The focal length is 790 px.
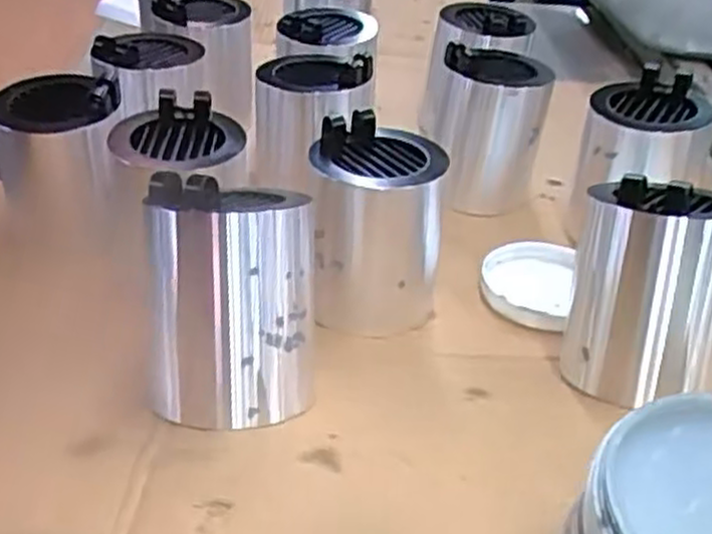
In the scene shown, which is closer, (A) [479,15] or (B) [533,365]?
(B) [533,365]

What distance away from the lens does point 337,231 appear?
486mm

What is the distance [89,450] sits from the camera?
0.36m

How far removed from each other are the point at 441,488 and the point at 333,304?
188 millimetres

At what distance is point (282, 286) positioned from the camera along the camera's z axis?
15.33 inches

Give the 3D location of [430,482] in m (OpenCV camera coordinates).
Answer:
(0.033, 0.096, 0.355)

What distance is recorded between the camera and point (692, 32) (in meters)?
0.87

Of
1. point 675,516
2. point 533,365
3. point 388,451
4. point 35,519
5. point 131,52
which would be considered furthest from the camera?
point 131,52

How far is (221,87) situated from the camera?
0.67 m

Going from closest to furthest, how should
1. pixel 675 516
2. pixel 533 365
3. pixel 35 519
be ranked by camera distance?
pixel 675 516, pixel 35 519, pixel 533 365

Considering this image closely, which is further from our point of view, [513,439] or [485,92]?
[485,92]

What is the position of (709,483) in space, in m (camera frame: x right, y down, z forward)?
(0.112, 0.069, 0.255)

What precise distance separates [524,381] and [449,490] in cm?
13.9

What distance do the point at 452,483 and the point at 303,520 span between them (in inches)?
2.85

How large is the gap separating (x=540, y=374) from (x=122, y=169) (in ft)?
1.04

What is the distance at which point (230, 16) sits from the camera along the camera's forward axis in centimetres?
72.3

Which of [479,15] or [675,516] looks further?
[479,15]

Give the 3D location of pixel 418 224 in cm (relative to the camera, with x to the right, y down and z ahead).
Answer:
(3.8, -2.6, 48.8)

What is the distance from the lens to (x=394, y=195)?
1.522 feet

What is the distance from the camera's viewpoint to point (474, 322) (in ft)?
1.77

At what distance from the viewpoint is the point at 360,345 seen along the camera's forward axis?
1.683 feet

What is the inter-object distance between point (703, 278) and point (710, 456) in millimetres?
186
